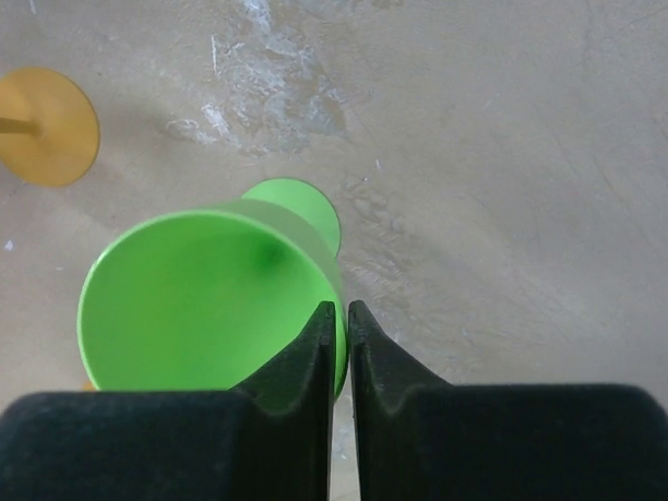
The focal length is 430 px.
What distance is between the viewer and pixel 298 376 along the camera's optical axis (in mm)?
81

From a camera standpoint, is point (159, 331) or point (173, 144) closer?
point (159, 331)

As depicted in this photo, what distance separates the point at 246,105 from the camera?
0.903 feet

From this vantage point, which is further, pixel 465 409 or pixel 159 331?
pixel 159 331

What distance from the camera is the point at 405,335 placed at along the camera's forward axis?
306mm

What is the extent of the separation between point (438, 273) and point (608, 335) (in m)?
0.133

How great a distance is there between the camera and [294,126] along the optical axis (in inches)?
10.89

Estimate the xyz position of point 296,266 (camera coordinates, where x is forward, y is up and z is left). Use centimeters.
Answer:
(22.5, -0.9, 2.0)

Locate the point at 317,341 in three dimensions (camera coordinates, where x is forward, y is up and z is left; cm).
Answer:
(10.2, -2.2, 0.4)

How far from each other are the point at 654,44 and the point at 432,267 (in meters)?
0.192

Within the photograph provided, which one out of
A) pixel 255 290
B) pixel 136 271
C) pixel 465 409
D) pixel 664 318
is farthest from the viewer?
pixel 664 318

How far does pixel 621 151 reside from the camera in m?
0.271

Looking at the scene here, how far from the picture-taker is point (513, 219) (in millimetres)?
284

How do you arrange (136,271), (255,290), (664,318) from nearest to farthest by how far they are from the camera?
(136,271) → (255,290) → (664,318)

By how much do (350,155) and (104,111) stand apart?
0.163 m

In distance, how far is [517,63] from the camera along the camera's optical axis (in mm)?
262

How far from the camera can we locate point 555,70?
0.859 ft

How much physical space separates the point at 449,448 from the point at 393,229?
0.858 ft

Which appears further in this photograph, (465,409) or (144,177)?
(144,177)

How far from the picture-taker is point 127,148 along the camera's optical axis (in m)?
0.285

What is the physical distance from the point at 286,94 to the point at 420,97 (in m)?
0.085

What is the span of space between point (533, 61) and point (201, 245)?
227 millimetres

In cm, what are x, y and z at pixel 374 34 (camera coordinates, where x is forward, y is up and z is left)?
(26.2, 13.2, -2.5)
